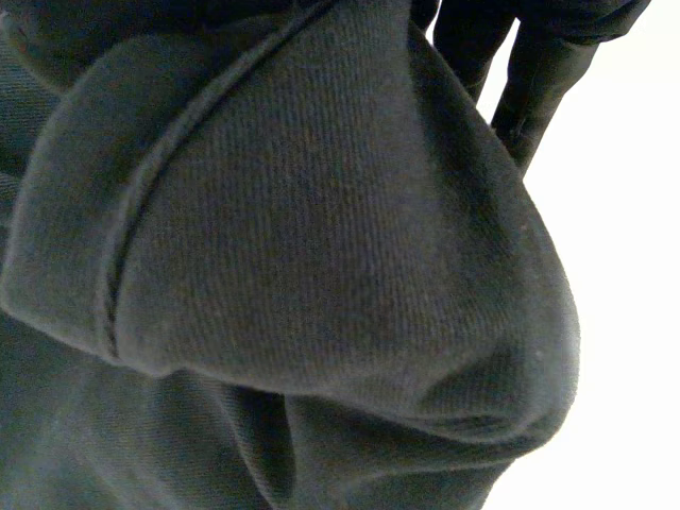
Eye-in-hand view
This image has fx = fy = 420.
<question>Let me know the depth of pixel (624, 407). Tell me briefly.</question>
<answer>Around 47 centimeters.</answer>
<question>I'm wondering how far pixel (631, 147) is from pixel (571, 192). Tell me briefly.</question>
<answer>approx 16 centimeters</answer>
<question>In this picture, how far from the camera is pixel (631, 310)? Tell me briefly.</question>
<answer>About 53 centimeters from the camera.</answer>
